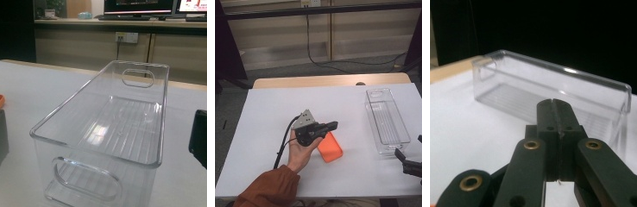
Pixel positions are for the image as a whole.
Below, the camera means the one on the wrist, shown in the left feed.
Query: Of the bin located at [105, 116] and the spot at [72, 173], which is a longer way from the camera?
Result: From the camera's viewpoint, the farther of the bin located at [105, 116] and the spot at [72, 173] is the bin located at [105, 116].
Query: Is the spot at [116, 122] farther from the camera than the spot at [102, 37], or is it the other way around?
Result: Comparing the spot at [102, 37] and the spot at [116, 122], the more distant object is the spot at [102, 37].
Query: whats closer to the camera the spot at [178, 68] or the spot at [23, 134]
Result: Between the spot at [23, 134] and the spot at [178, 68], the nearer to the camera turns out to be the spot at [23, 134].
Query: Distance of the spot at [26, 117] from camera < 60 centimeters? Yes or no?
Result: yes
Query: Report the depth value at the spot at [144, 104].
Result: The spot at [144, 104] sits 35.6 centimeters from the camera.
